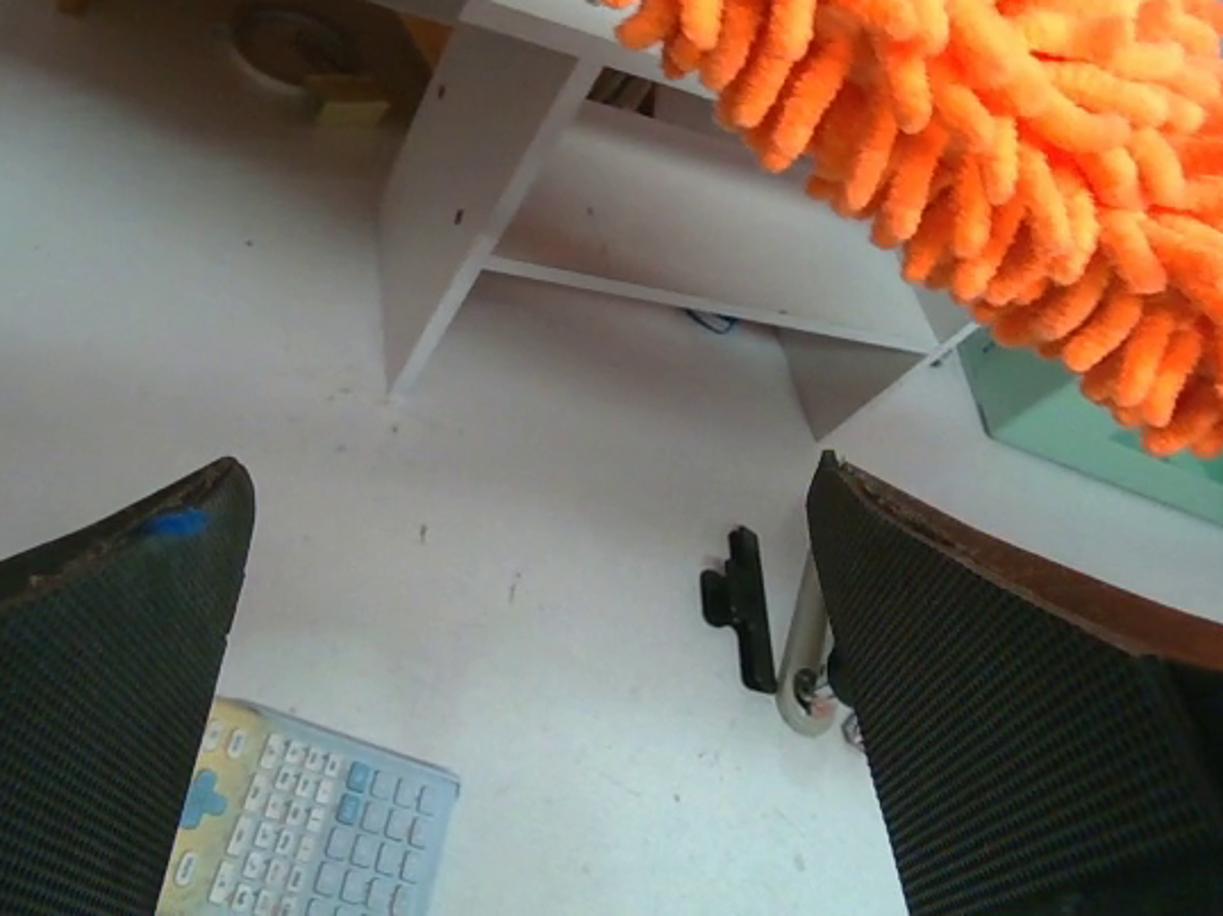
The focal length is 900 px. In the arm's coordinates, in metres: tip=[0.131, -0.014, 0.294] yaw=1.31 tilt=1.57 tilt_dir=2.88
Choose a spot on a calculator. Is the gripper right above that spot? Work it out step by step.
Calculator: pixel (308, 819)
Where the gripper would land: (239, 827)
Gap right in the picture ≈ 0.025 m
Gap up in the picture ≈ 0.006 m
Picture right, in the arm's axes = (cos(yaw), sin(yaw)) = (cos(1.31), sin(1.31)) = (0.258, 0.966)
Picture up, in the arm's axes = (-sin(yaw), cos(yaw)) = (-0.966, 0.258)
Move = gap right × picture right + gap up × picture up = 0.025 × (0.258, 0.966) + 0.006 × (-0.966, 0.258) = (0.001, 0.026) m
New position = tip + move = (0.131, -0.014) + (0.001, 0.026) = (0.132, 0.012) m
Distance to move = √(0.001² + 0.026²) = 0.026 m
Lined up (within 0.02 m)? 0.026 ≥ 0.02, so no
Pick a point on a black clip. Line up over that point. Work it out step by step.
Black clip: pixel (733, 598)
Where the gripper would land: (239, 827)
Gap right in the picture ≈ 0.253 m
Gap up in the picture ≈ 0.145 m
Picture right, in the arm's axes = (cos(yaw), sin(yaw)) = (cos(1.31), sin(1.31)) = (0.258, 0.966)
Picture up, in the arm's axes = (-sin(yaw), cos(yaw)) = (-0.966, 0.258)
Move = gap right × picture right + gap up × picture up = 0.253 × (0.258, 0.966) + 0.145 × (-0.966, 0.258) = (-0.075, 0.282) m
New position = tip + move = (0.131, -0.014) + (-0.075, 0.282) = (0.056, 0.268) m
Distance to move = √((-0.075)² + 0.282²) = 0.292 m
Lined up already (within 0.02 m)? 0.292 ≥ 0.02, so no
